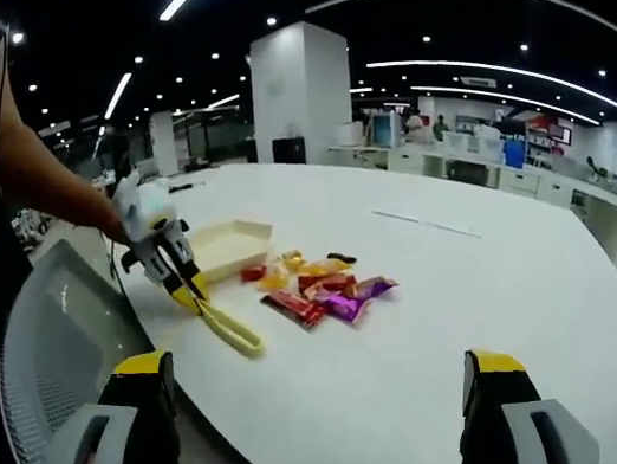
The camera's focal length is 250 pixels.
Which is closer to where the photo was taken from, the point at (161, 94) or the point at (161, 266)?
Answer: the point at (161, 266)
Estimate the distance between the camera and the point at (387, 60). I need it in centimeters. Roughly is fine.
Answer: 406 cm
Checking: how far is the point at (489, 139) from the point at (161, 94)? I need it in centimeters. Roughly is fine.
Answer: 619 cm
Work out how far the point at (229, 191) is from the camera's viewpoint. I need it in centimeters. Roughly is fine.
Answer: 103 cm
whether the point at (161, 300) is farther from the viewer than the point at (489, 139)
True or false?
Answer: false
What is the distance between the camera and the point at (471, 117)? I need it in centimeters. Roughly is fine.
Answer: 534 cm
